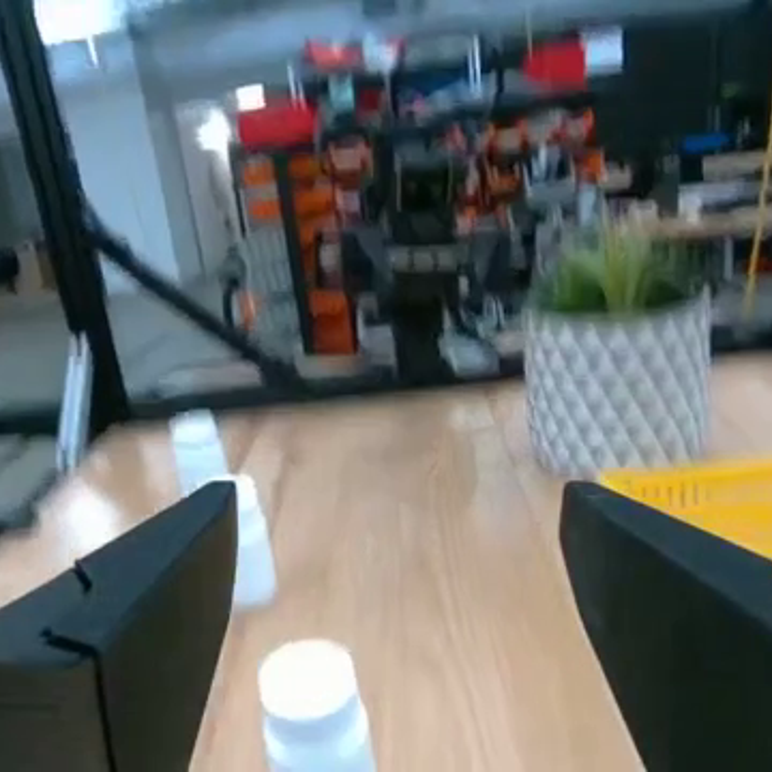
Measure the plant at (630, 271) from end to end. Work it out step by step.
Real span ≈ 9.5 cm
Edge pixels: (550, 271), (691, 271)
Span in pixels = 691 − 550 = 141 px
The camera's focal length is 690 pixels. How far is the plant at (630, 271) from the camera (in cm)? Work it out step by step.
Distance = focal length × real span / span in pixels = 690 × 9.5 / 141 = 46.5 cm
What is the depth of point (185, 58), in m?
4.203
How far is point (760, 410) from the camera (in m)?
0.587
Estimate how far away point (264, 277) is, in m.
2.665
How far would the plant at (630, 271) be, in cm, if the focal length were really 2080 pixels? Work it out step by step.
Distance = focal length × real span / span in pixels = 2080 × 9.5 / 141 = 140.1 cm
